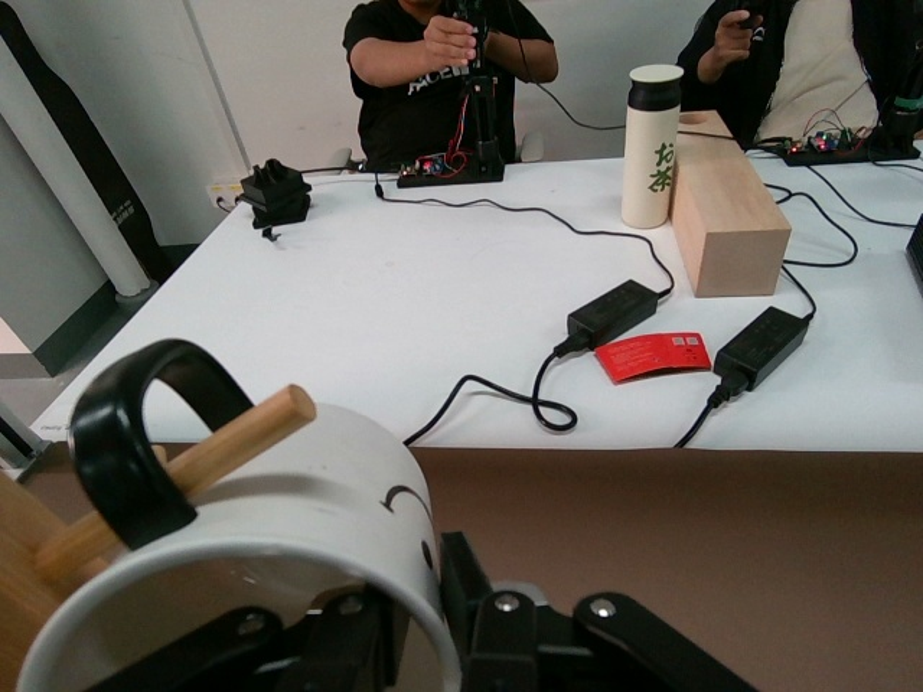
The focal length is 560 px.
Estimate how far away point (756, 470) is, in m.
0.482
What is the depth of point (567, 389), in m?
0.591
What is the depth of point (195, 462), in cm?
12.3
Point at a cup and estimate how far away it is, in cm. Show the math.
Pixel: (652, 121)
Opposite edges: (642, 228), (657, 65)
Apparent span = √((657 - 642)² + (228 - 65)²) = 164 px
Real span ≈ 21.6 cm
Depth = focal length · real span / apparent span = 560 · 21.6 / 164 = 73.8 cm
